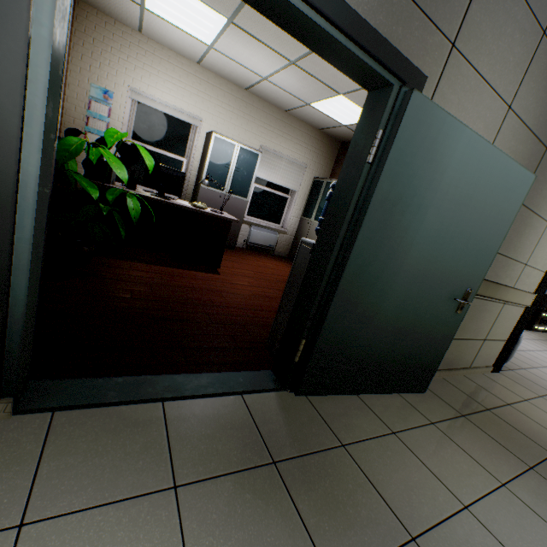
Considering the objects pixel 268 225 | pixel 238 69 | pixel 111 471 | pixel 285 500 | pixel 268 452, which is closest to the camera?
pixel 111 471

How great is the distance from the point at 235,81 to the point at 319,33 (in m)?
5.02

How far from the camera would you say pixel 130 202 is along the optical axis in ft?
9.43

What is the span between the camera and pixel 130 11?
410 centimetres

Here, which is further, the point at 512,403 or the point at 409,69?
the point at 512,403

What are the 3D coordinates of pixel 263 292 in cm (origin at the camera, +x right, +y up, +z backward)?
(-15, -28, -404)

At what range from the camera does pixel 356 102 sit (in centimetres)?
466

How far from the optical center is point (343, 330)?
1897 millimetres

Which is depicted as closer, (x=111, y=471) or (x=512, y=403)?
(x=111, y=471)

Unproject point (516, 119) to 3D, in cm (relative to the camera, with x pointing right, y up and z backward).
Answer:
(188, 119, -211)

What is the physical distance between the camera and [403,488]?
1.52 meters

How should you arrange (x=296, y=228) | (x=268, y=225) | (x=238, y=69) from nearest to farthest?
(x=238, y=69), (x=268, y=225), (x=296, y=228)

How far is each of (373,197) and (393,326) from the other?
3.38ft

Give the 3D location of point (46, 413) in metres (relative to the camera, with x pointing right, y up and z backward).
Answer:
(-1.08, -0.67, -1.31)

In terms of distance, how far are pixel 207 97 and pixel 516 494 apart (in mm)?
6815

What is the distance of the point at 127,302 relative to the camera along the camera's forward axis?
2.54m

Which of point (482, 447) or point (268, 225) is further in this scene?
point (268, 225)

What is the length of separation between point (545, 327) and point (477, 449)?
1011cm

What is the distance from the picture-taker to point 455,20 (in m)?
1.56

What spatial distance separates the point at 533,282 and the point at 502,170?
7.48 ft

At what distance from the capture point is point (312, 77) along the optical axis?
4.31 metres

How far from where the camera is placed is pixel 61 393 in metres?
1.40

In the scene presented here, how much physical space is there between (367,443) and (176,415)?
1214mm
